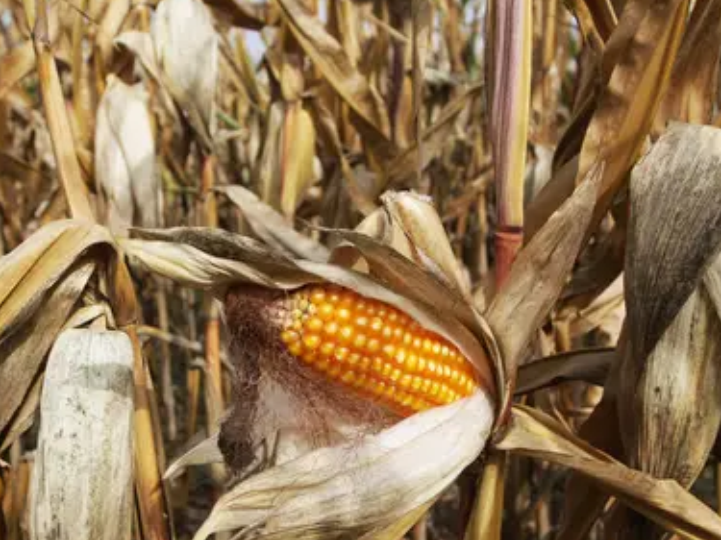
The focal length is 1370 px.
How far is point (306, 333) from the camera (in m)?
0.82
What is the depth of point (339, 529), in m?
0.81
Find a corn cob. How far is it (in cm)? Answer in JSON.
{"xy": [373, 350], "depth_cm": 82.0}
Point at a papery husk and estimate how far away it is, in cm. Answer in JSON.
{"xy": [331, 502], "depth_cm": 79.9}
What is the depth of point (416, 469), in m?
0.81
